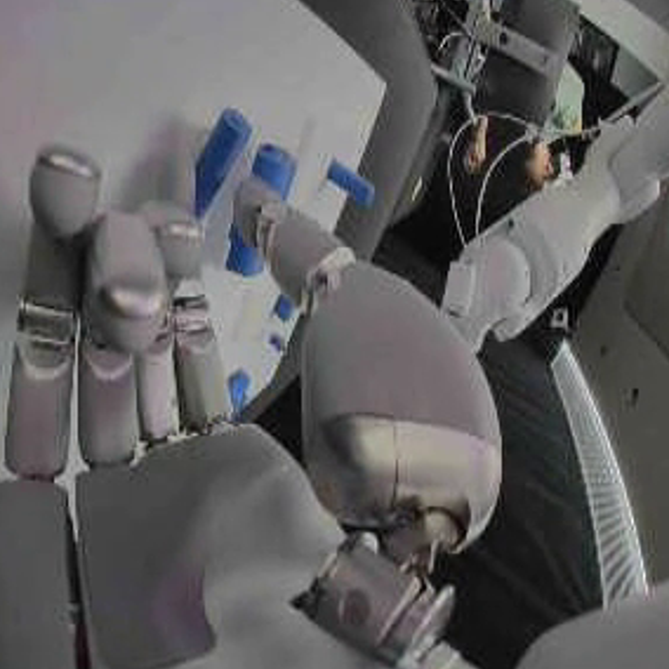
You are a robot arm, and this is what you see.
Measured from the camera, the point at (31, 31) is 4 centimeters away.
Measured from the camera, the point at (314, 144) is 23 centimeters away.
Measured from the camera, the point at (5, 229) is 6 centimeters away.
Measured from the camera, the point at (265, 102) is 15 centimeters away.
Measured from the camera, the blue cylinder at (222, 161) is 12 centimeters away.
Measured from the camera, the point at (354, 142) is 30 centimeters away.
